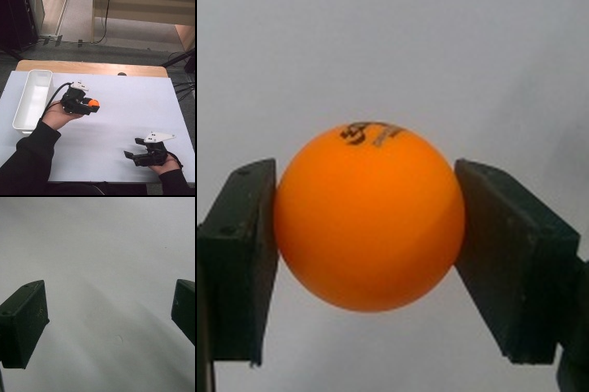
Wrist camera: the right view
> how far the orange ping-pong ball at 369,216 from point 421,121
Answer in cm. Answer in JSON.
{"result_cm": 20.5}
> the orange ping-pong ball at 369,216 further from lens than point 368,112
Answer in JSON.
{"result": false}
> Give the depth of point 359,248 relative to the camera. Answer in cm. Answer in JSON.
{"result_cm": 8.5}
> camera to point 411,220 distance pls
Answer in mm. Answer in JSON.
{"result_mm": 87}
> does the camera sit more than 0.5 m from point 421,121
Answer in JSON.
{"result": false}
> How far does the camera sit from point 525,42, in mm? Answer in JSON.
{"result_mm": 348}
